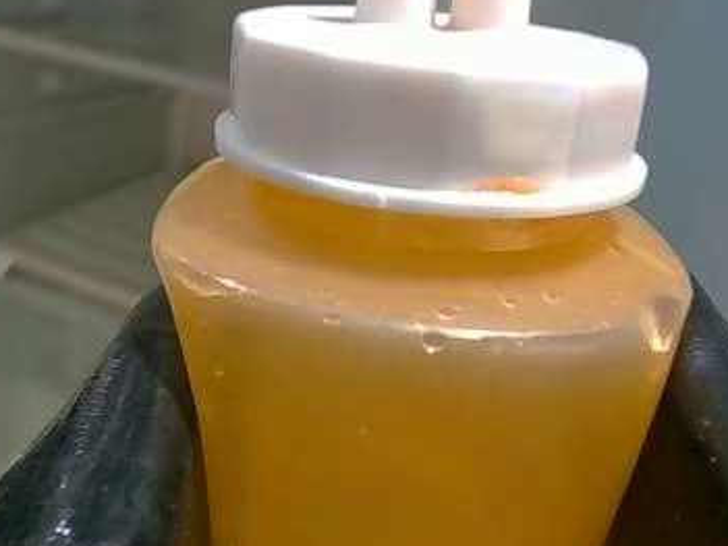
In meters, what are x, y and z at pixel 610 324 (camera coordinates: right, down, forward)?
(0.018, 0.004, 0.063)

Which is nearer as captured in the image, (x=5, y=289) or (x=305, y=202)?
(x=305, y=202)

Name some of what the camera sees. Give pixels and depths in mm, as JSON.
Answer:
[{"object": "white twin-nozzle cap", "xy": [432, 98], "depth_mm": 59}]

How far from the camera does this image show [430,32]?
0.212 feet

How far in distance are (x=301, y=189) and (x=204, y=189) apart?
0.039 ft

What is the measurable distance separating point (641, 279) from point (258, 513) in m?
0.04

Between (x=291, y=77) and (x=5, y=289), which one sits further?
(x=5, y=289)

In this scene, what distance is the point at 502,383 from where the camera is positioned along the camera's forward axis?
60mm

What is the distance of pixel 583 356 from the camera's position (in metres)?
0.06

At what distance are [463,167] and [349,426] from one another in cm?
2.1

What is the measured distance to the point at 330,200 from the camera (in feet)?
0.20

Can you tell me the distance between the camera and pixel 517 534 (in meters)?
0.07

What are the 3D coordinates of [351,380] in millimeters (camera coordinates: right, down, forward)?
(-1, 8, 60)

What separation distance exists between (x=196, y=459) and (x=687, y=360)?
0.04m

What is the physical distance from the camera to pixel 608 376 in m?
0.06

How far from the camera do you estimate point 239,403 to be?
6.5 cm

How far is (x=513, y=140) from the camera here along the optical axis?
0.199 feet
